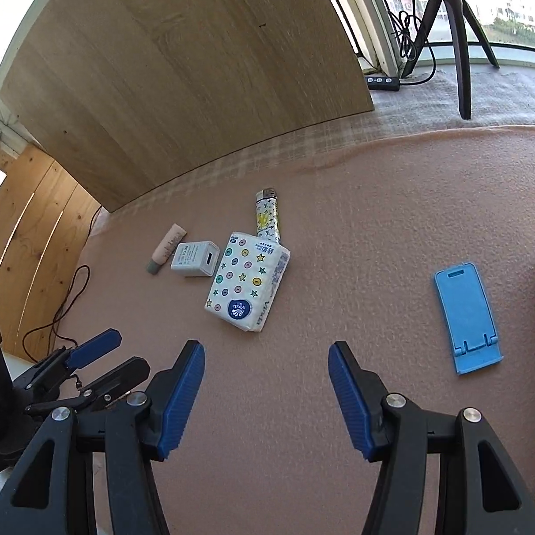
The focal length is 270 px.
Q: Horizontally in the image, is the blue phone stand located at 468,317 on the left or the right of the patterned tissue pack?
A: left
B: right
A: B
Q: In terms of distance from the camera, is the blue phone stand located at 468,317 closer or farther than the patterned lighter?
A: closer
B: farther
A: A
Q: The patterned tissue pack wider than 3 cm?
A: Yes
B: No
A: A
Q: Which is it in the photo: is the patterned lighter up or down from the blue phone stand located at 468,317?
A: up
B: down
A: A
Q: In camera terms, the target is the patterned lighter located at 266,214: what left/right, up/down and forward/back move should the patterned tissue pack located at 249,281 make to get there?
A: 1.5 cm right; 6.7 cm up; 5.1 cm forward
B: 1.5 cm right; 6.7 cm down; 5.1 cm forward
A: A
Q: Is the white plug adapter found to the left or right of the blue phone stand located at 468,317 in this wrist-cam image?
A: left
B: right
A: A
